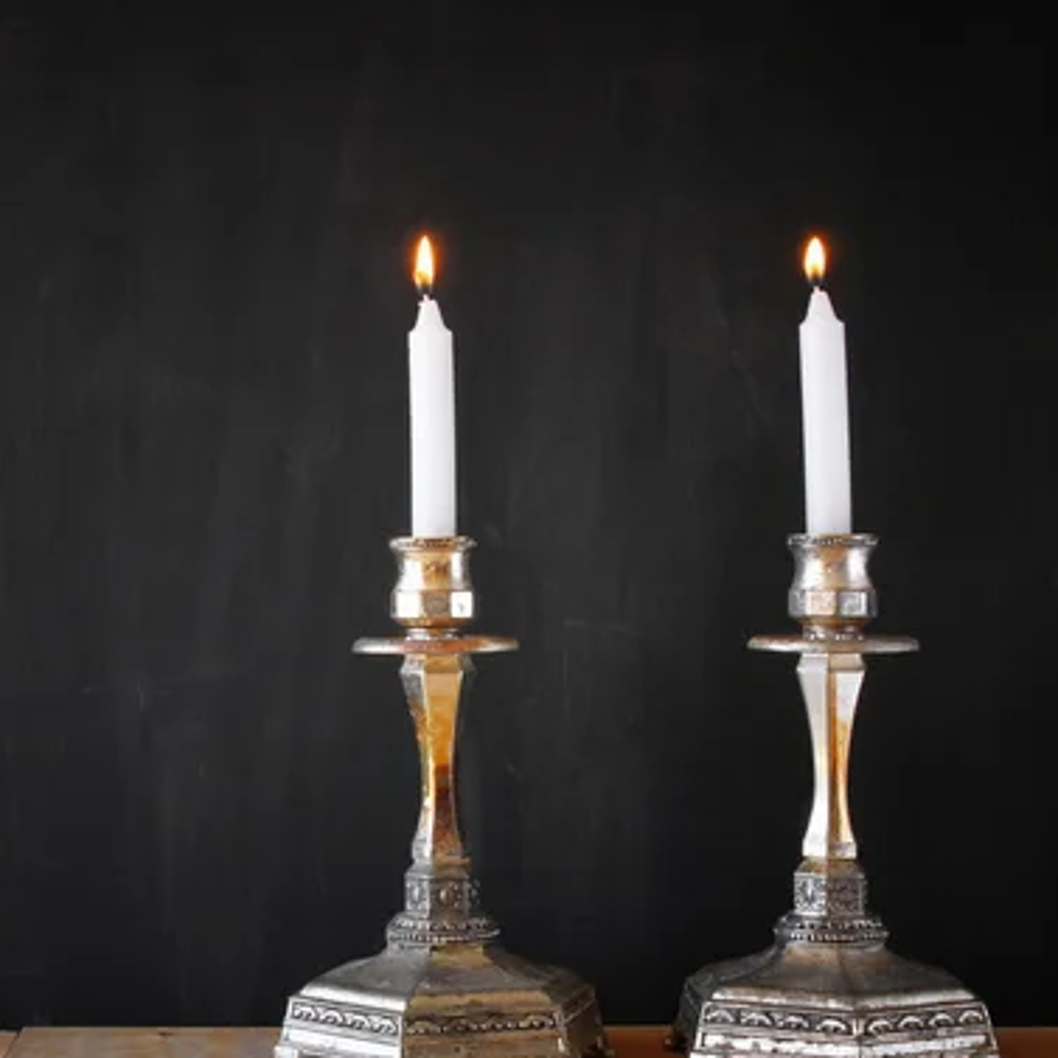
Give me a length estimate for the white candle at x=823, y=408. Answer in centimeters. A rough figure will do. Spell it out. thirteen centimetres
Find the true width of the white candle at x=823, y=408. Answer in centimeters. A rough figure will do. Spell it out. two centimetres
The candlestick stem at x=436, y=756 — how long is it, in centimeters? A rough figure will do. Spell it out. nine centimetres
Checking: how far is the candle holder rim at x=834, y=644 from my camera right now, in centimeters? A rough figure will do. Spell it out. one hundred thirty-four centimetres
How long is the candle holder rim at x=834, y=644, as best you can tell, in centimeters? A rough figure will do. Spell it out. seven centimetres
